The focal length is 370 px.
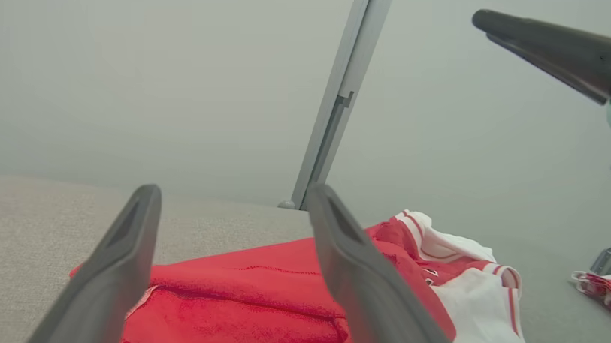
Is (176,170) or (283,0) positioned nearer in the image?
(283,0)

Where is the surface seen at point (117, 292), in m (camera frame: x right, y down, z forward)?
(-0.037, 0.024, 0.070)

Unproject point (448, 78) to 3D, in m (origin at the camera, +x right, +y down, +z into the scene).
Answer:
(0.291, -0.193, 0.815)

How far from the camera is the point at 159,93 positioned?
63.5cm

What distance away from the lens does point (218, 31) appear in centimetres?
62.5

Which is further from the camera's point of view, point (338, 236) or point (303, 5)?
point (303, 5)

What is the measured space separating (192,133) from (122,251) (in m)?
0.65

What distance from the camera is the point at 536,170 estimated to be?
987mm

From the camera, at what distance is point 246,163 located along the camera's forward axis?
75.6 centimetres

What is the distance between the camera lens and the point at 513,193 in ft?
3.29

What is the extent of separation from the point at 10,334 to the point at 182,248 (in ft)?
0.51

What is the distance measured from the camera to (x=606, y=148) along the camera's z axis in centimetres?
101.1

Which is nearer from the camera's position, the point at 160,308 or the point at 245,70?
the point at 160,308

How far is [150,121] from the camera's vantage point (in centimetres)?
65.1

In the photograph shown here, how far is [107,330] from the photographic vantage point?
0.213 ft

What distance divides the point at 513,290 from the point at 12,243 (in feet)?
1.48

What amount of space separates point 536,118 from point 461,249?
60.6 centimetres
